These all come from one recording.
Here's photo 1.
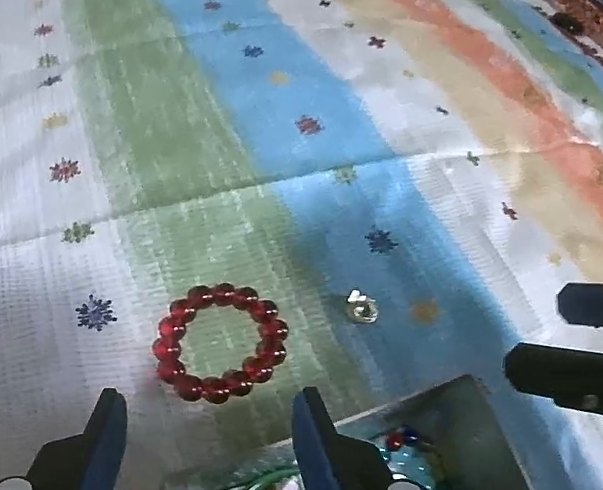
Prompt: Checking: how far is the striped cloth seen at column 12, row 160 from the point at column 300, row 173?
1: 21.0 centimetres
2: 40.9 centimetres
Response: 1

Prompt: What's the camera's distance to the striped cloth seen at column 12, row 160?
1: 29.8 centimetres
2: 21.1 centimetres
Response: 1

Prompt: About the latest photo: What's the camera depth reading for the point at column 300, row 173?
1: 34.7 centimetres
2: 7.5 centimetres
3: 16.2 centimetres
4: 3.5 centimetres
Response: 1

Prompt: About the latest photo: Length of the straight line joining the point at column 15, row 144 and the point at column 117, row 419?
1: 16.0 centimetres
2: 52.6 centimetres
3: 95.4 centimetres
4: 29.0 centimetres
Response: 4

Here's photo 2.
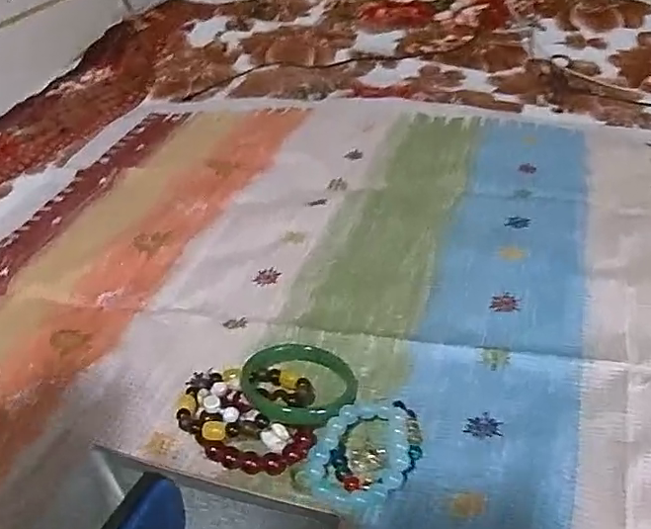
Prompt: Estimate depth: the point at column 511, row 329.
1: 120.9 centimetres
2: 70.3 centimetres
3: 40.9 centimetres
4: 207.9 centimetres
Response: 3

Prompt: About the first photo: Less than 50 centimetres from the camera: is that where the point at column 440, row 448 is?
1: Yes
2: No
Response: 1

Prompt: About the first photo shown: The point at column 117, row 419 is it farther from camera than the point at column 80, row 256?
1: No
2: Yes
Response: 1

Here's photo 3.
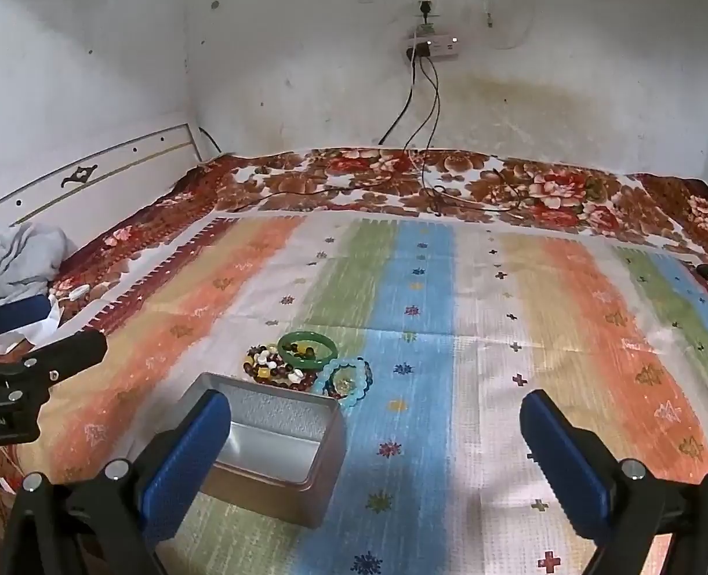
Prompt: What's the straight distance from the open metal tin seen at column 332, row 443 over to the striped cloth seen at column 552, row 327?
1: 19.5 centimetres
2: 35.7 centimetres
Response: 2

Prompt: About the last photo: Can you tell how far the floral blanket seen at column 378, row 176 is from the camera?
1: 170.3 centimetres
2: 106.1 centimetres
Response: 2

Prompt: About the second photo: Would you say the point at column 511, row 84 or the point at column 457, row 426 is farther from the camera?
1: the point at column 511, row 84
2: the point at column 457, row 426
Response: 1

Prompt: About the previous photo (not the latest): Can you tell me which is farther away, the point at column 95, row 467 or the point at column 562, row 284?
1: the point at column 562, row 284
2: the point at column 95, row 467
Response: 1

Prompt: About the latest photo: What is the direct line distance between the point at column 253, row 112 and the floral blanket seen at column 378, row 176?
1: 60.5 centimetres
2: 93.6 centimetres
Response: 1

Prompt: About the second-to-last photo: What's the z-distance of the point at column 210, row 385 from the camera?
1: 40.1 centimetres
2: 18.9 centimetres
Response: 1

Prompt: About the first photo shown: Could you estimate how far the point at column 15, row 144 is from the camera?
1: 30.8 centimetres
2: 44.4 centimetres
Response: 1

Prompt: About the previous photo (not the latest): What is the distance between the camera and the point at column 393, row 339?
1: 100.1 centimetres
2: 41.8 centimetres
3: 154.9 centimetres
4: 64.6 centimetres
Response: 2

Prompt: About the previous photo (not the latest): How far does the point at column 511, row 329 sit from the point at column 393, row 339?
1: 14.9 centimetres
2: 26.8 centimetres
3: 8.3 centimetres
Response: 3

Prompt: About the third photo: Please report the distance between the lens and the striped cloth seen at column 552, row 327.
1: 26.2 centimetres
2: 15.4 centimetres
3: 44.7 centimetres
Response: 3

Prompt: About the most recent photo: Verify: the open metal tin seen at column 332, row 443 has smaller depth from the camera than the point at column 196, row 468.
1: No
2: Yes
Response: 1

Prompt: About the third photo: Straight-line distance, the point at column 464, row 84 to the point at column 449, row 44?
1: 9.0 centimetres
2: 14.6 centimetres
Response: 2

